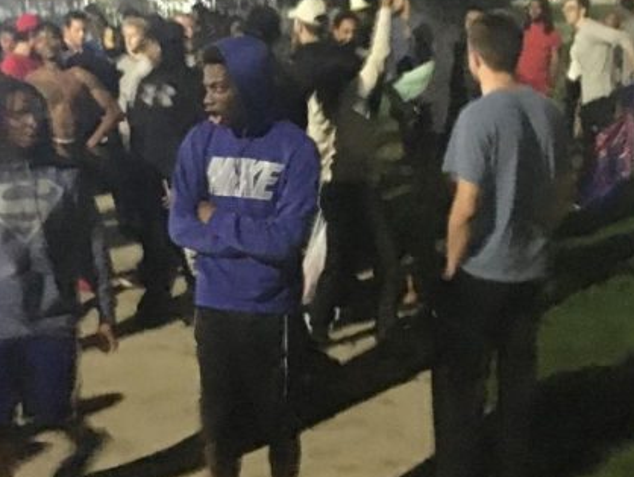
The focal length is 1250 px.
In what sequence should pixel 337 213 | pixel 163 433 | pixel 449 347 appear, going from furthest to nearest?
pixel 337 213
pixel 163 433
pixel 449 347

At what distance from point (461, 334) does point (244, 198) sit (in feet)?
4.15

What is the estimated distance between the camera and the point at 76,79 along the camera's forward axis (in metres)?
8.07

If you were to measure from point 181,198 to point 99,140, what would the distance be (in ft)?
13.5

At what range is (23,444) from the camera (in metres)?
6.06

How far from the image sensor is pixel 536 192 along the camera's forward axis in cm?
489

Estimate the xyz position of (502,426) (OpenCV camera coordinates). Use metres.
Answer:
(0.77, 0.77, 5.22)

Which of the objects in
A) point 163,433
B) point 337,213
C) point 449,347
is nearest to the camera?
point 449,347

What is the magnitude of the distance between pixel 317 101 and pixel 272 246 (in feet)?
9.81

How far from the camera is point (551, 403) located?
6528 millimetres

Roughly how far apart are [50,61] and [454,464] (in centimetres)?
542

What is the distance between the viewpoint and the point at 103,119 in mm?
8251

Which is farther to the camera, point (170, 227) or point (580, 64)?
point (580, 64)

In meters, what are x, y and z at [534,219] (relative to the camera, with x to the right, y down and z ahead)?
(0.86, -0.08, 4.92)

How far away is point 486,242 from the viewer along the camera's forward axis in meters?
4.90

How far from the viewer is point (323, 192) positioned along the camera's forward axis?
283 inches

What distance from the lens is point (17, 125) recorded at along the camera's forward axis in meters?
4.59

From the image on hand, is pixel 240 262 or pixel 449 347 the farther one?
pixel 449 347

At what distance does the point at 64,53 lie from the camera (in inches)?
395

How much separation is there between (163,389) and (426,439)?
160cm

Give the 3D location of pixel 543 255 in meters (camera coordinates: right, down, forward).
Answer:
(0.90, 0.07, 5.00)

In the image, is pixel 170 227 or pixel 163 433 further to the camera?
pixel 163 433

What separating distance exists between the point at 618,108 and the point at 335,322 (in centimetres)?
527
